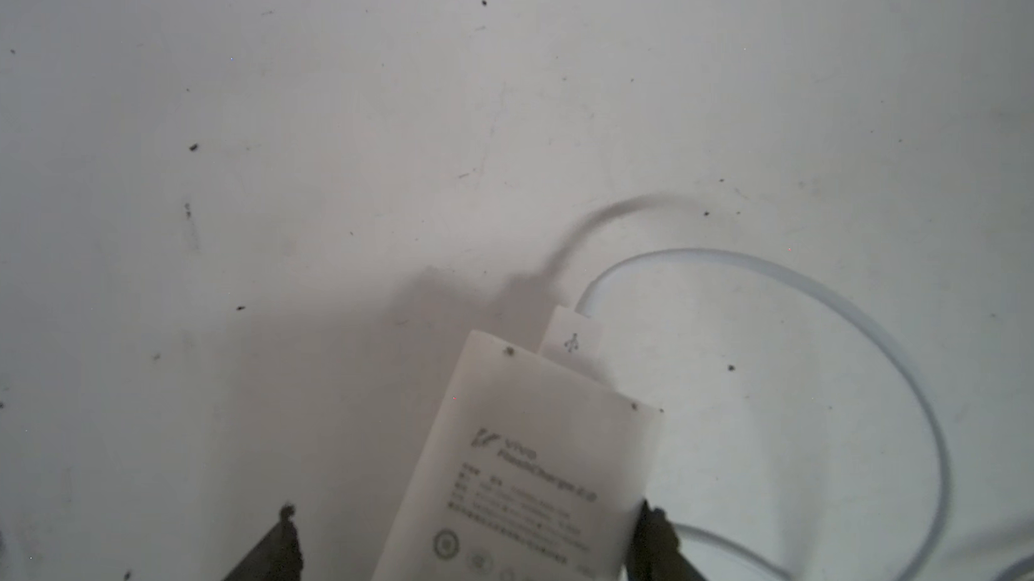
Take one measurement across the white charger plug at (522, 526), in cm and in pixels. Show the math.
Actual span: about 4.5 cm
Edge pixels: (409, 484), (622, 564)
Span in pixels = sqrt((622 - 409)^2 + (564 - 484)^2) = 228 px
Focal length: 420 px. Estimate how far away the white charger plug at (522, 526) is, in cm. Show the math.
Distance = focal length * actual span / span in pixels = 420 * 4.5 / 228 = 8.3 cm
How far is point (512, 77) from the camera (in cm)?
12.8
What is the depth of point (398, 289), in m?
0.117
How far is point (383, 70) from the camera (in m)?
0.128
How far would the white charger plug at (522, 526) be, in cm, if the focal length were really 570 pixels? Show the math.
Distance = focal length * actual span / span in pixels = 570 * 4.5 / 228 = 11.2 cm
